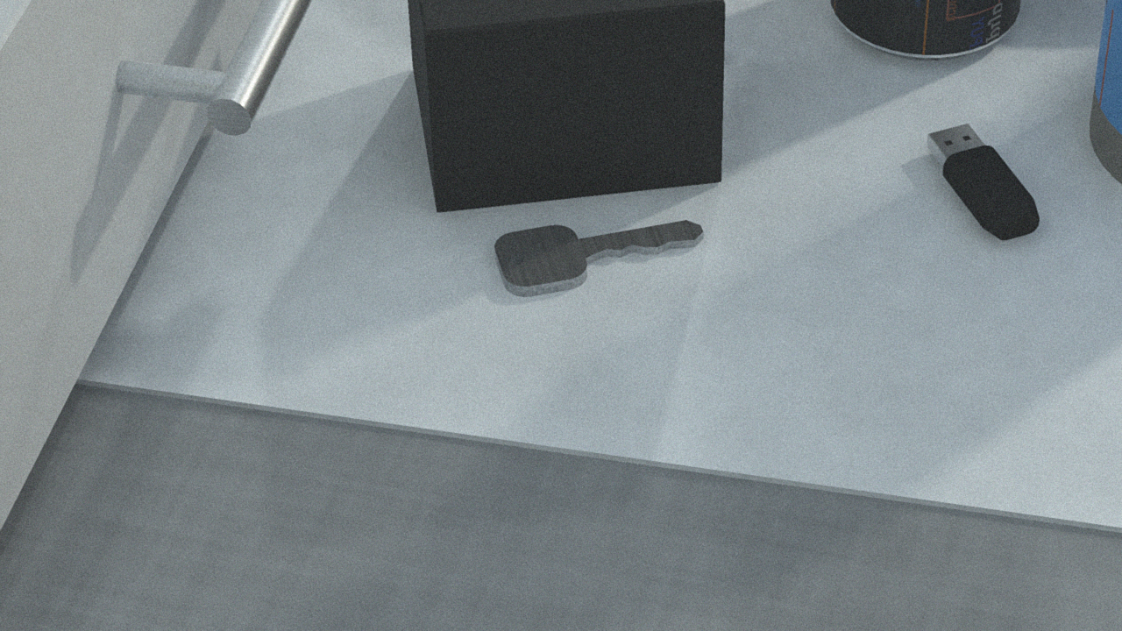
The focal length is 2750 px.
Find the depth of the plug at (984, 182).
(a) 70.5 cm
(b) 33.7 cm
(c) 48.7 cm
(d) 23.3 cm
a

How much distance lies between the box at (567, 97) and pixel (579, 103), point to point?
0.4 cm

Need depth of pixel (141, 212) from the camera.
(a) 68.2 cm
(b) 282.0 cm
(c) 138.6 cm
a

